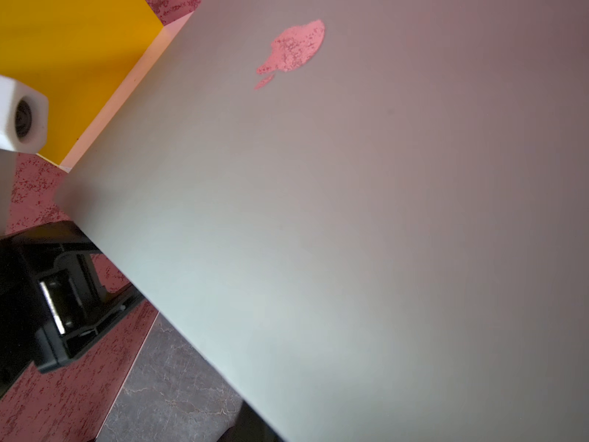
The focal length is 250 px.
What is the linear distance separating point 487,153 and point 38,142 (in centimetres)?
20.1

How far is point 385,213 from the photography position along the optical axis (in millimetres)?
67

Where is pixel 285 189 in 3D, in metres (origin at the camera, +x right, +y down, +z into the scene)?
(-0.003, -0.010, 0.084)

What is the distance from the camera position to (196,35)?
0.18 m

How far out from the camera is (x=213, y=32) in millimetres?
172

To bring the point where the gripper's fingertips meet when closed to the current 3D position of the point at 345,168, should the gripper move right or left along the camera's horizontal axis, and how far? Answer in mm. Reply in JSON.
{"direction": "right", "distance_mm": 24}

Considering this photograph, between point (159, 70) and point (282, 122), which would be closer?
point (282, 122)

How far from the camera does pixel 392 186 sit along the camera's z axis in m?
0.07

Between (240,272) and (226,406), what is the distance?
0.51m

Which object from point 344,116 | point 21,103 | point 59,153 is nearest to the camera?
point 344,116

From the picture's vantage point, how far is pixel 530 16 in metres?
0.08

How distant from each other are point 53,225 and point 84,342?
0.06m

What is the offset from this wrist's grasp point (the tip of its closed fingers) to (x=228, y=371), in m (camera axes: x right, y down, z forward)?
(-0.011, -0.009, -0.026)

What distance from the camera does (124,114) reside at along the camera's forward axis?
170 millimetres

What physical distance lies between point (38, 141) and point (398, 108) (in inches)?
7.13

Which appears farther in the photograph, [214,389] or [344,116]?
[214,389]

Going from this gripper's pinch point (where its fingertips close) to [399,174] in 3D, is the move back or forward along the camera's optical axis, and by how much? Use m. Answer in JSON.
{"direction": "back", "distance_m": 0.025}

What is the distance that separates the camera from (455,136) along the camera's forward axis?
7.0 cm

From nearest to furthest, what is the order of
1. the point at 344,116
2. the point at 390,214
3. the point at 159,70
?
1. the point at 390,214
2. the point at 344,116
3. the point at 159,70

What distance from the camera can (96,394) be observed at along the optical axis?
579 mm

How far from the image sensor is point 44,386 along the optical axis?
1.599 feet

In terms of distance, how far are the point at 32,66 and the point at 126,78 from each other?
0.264 feet

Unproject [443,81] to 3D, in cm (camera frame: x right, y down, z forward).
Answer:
(4.5, -4.0, 8.0)

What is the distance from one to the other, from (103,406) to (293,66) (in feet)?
2.82

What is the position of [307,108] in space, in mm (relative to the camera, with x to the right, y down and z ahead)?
(5, -43, 101)

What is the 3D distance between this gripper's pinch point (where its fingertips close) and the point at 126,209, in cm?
10.1

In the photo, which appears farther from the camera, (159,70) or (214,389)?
(214,389)
